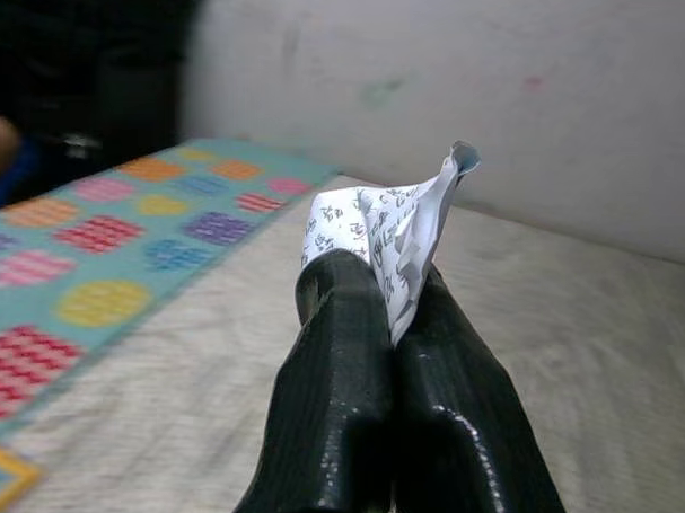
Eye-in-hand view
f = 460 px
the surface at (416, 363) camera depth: 0.06 meters.
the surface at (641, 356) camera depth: 0.88 meters.
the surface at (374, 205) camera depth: 0.11 meters.
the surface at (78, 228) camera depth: 0.95 meters.
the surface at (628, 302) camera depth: 1.06 meters.
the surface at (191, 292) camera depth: 0.83 meters.
